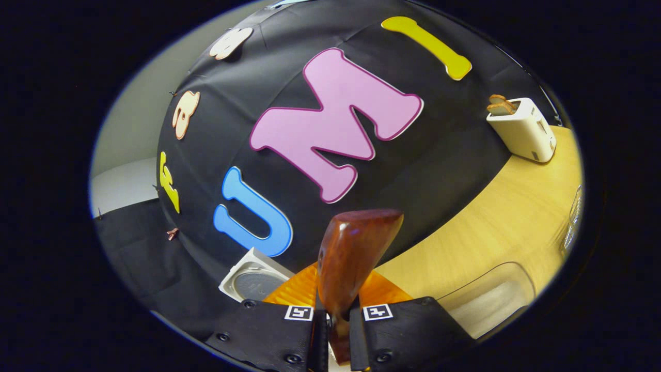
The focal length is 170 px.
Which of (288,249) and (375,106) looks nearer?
(375,106)

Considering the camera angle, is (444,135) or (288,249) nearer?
(444,135)

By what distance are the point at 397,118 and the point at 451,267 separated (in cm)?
45.7

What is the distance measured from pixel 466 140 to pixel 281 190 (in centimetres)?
55.1

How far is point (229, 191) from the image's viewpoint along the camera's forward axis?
1.508 feet

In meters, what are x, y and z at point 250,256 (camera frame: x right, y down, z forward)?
(-0.178, 0.160, 0.301)

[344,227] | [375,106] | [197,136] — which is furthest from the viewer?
[197,136]

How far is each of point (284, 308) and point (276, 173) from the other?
0.401 meters

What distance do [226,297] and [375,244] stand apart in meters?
1.040

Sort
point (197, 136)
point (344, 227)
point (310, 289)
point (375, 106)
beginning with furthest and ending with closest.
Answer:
point (197, 136) > point (375, 106) > point (310, 289) > point (344, 227)

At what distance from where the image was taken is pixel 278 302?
0.070 meters

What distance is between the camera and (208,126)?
1.335 feet

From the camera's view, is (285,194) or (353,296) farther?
(285,194)

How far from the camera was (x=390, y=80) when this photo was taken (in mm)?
291

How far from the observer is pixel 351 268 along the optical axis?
63 mm

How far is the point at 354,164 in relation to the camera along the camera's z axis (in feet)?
1.282

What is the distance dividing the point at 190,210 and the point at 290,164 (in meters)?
0.591

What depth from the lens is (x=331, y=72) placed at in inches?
11.86

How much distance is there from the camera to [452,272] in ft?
0.970

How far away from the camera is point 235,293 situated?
307mm

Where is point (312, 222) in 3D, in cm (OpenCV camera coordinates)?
(-5.8, 10.6, 47.2)

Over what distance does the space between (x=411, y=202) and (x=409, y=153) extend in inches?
6.16

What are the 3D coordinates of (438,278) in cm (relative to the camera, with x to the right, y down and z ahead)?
(28.8, 27.1, 31.9)
